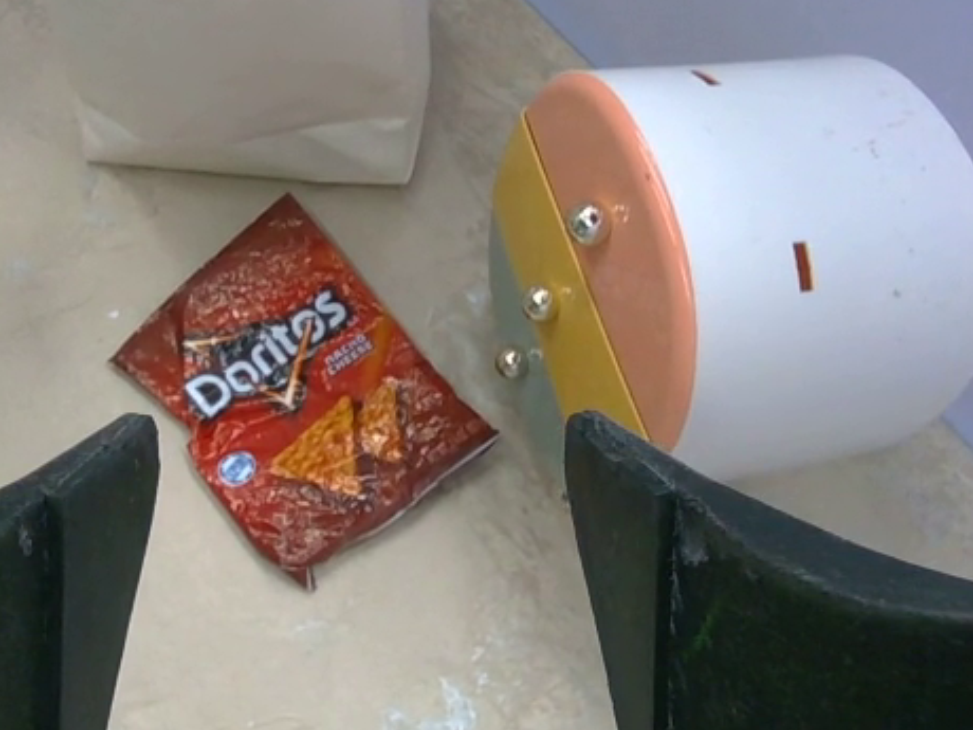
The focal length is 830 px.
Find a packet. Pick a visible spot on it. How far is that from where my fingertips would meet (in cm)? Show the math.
Where the fingertips would meet: at (361, 427), depth ≈ 15.0 cm
Packet: at (322, 422), depth ≈ 54.8 cm
Forward = object depth − fingertip depth = 54.8 − 15.0 = 39.8 cm
Right of the fingertips ≈ -2.8 cm
Down from the fingertips ≈ 3.9 cm
Straight-line distance = √(forward² + right² + down²) = √(39.8² + (-2.8)² + 3.9²) = 40.1 cm
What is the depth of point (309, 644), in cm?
50.2
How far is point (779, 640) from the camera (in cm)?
7.3
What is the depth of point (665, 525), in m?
0.101
